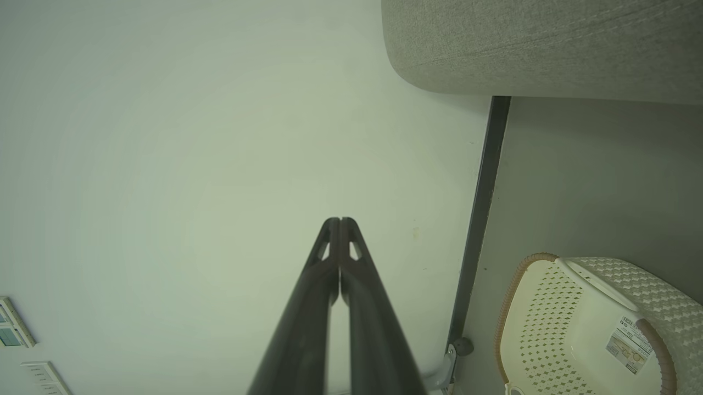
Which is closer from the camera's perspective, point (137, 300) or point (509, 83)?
point (509, 83)

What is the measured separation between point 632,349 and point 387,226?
503 mm

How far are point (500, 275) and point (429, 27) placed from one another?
637mm

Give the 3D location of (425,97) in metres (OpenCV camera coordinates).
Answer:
(0.153, -0.259, 0.587)

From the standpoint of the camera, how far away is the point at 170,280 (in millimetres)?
676

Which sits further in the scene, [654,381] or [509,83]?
[654,381]

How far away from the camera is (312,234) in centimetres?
67.4

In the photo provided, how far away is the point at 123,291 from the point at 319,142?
0.63 metres

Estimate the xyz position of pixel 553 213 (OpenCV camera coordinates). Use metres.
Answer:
(0.400, -0.007, 0.540)

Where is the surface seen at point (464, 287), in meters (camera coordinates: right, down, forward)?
(0.344, 0.219, 0.846)

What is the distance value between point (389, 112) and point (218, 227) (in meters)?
0.47

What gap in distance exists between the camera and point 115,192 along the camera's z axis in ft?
1.85

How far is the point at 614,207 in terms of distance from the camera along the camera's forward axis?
42.4 cm

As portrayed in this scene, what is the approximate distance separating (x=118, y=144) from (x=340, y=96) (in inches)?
17.89

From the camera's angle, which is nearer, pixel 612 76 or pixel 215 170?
pixel 612 76

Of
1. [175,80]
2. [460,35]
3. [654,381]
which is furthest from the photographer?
[175,80]

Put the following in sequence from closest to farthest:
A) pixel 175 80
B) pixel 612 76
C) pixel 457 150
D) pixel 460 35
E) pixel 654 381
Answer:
pixel 612 76, pixel 460 35, pixel 654 381, pixel 175 80, pixel 457 150

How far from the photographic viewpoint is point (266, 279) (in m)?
0.73

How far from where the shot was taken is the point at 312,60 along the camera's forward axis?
52.1cm

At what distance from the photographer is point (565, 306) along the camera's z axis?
0.50 metres

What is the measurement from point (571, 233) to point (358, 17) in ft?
1.86

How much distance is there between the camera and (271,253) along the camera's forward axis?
69.8 cm

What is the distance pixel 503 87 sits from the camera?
278mm
